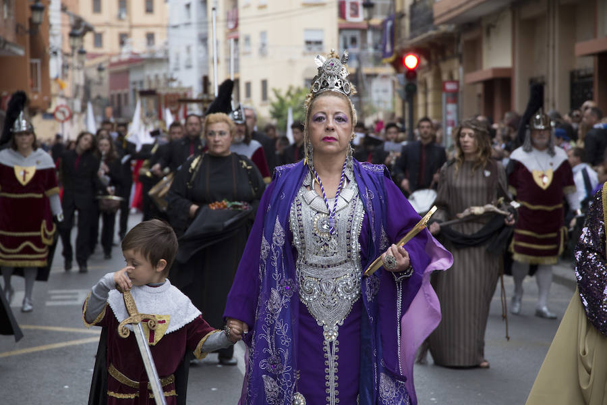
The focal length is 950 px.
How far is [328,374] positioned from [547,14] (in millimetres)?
18946

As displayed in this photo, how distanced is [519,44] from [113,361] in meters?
21.2

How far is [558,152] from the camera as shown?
10.2 meters

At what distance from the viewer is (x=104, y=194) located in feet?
49.1

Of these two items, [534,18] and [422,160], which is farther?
[534,18]

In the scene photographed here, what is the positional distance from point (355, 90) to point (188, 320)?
137 centimetres

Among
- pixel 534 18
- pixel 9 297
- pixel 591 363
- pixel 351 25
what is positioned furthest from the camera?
pixel 351 25

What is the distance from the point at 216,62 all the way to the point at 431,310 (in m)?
6.00

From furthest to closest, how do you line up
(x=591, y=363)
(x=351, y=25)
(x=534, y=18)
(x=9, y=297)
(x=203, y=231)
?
1. (x=351, y=25)
2. (x=534, y=18)
3. (x=9, y=297)
4. (x=203, y=231)
5. (x=591, y=363)

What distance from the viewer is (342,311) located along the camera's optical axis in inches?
170

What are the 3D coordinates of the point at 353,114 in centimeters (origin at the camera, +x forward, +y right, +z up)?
(454, 24, 42)

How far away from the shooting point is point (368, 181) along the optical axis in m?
4.48

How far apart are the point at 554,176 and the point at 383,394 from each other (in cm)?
637

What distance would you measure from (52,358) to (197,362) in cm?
127

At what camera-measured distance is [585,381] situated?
13.6ft

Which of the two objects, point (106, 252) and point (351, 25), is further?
point (351, 25)

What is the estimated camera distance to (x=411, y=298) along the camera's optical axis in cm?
438

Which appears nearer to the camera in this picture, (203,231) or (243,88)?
(203,231)

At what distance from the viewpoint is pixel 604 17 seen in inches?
725

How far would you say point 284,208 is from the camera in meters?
4.43

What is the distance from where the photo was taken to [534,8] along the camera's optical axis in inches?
893

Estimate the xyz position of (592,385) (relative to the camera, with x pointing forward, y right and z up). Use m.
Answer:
(4.09, 1.24, -0.79)

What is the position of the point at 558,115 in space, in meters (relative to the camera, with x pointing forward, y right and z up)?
(15.85, 4.23, 1.45)
